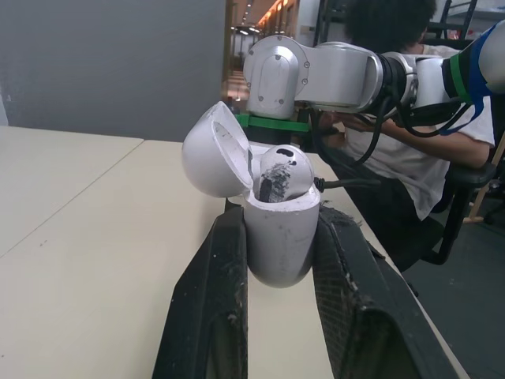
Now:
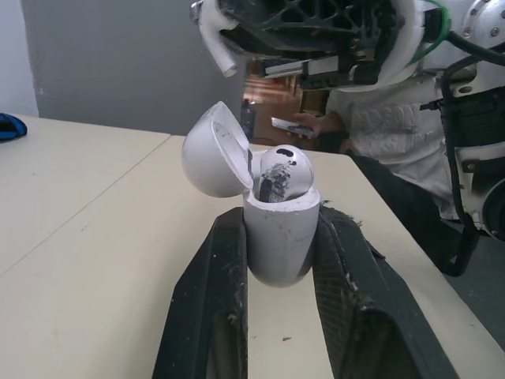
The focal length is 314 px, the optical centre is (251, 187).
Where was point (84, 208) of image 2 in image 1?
[55, 219]
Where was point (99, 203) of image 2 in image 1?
[71, 213]
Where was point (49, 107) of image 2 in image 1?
[18, 115]
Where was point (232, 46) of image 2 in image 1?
moved
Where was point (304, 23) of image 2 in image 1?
moved
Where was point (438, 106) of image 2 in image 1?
moved
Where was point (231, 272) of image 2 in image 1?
on the gripper
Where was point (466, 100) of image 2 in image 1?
moved
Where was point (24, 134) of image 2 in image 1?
out of view
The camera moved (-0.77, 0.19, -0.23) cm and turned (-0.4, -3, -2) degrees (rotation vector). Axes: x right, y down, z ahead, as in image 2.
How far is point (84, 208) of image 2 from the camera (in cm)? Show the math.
Same point in image 1: (55, 219)
Lens distortion: small
Corrected for the turn = (55, 219) rotated by (0.4, 3, 2) degrees = (76, 209)
Disparity in x = 76 - 84 = -8 px, too small to triangulate
Depth by eye ≈ 37.5 cm
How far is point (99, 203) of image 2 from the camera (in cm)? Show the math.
Same point in image 1: (71, 213)
Lens distortion: small
Corrected for the turn = (71, 213) rotated by (0.4, 3, 2) degrees = (92, 204)
Disparity in x = 92 - 99 = -7 px, too small to triangulate
Depth by eye ≈ 39.1 cm
